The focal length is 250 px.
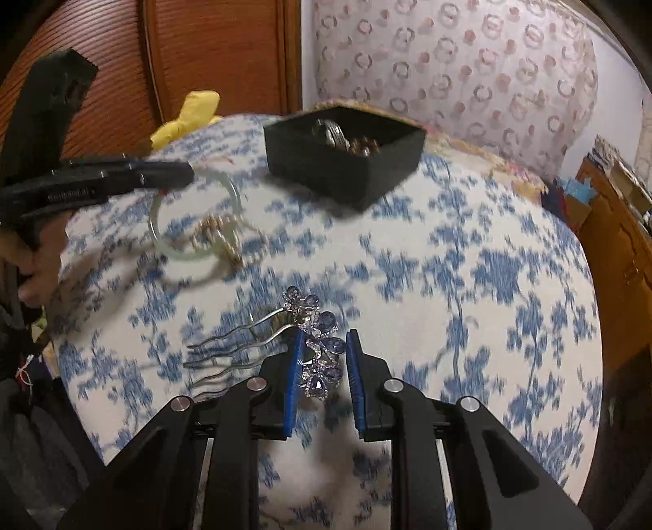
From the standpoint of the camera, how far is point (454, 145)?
1.02m

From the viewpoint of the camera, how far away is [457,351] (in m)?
0.14

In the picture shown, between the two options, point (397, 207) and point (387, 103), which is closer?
point (397, 207)

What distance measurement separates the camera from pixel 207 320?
0.500 feet

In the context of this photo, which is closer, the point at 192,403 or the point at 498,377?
the point at 192,403

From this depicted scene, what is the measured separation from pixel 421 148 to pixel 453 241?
121mm

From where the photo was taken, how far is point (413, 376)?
132 millimetres

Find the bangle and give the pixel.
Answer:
[199, 253]

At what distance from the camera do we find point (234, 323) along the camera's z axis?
152 mm

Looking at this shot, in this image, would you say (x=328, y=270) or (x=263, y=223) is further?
(x=263, y=223)

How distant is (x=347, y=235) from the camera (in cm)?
20.1

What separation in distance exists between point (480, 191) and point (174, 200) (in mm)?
367

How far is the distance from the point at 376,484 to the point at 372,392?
7.1 cm

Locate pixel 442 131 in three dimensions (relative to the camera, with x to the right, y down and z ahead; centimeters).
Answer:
(95.1, -116.4, 161.9)

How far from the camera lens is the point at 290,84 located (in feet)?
3.71

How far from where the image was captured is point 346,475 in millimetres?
98

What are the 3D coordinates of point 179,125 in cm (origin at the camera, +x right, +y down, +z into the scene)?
(-39.0, -40.2, 50.1)

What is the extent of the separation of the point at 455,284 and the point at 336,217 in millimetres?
114
